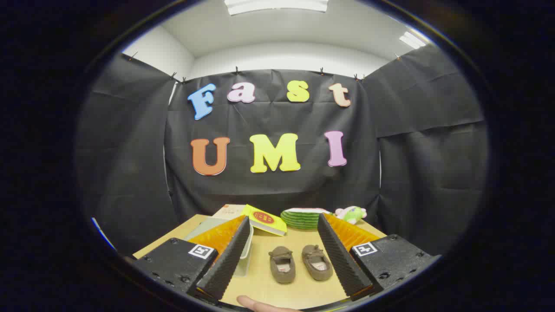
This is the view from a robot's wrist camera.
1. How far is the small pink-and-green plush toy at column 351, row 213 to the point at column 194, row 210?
about 45 inches
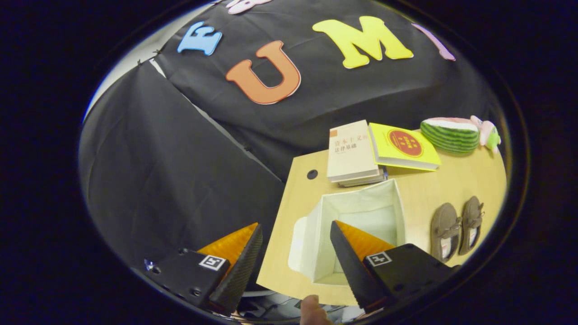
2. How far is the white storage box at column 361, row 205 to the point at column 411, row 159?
about 9 inches
